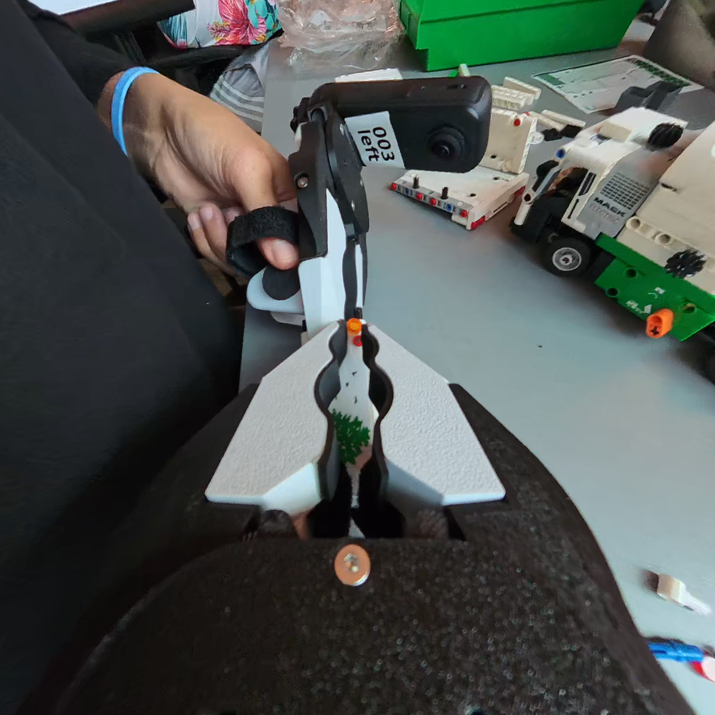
the grey table at (483, 348) depth (from camera):
0.20m
the green box at (503, 31) camera depth:
0.39m
point (223, 62)-point (198, 395) closer to camera:
point (198, 395)
closest to lens, point (660, 581) or point (465, 32):
point (660, 581)
measured distance the green box at (503, 31) to the grey table at (483, 348):
0.47m
point (257, 458) depth from viewpoint:
0.07m
point (555, 297) camera depth:
0.21m
measured depth of point (404, 273):
0.23m
